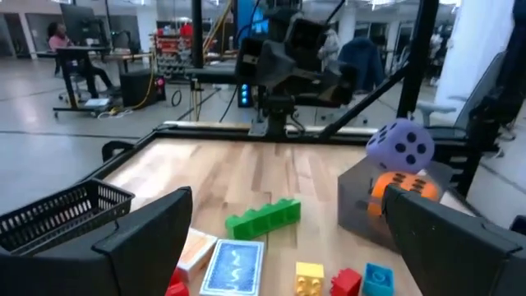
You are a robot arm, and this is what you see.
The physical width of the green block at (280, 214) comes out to 3.9 centimeters.
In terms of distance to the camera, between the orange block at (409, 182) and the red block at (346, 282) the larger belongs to the orange block.
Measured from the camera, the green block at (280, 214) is 42.1 centimeters away.
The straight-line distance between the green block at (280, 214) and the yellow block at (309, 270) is 12.3 centimeters.
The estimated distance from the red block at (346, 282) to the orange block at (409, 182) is 18.9 centimeters.
